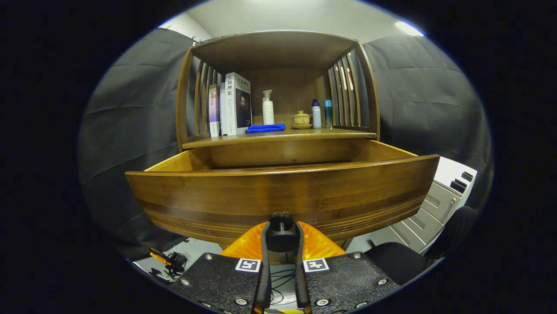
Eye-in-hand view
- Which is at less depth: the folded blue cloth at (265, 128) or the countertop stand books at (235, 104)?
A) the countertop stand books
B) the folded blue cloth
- A
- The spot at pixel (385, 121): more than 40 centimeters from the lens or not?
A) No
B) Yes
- B
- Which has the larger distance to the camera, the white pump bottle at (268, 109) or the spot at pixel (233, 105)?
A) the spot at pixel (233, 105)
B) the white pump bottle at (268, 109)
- B
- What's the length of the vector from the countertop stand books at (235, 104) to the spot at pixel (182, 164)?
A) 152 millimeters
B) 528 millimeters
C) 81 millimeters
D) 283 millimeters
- D
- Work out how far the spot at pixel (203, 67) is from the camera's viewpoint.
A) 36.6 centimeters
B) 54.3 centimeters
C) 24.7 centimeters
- A
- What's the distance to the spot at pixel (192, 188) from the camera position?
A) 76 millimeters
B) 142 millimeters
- B
